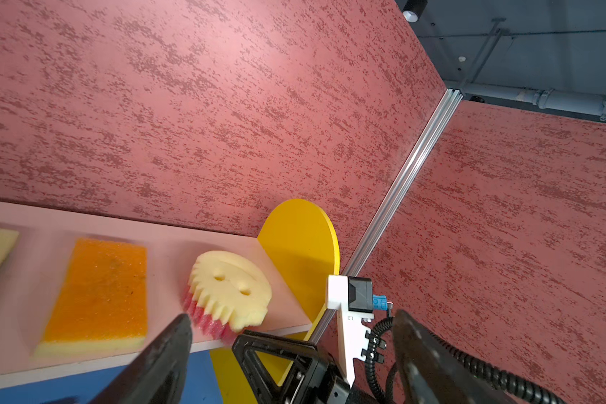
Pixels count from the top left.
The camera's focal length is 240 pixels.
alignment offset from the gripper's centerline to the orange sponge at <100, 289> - left by 17.3 centimetres; down by 9.0 centimetres
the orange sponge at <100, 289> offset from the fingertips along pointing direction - 9.5 centimetres
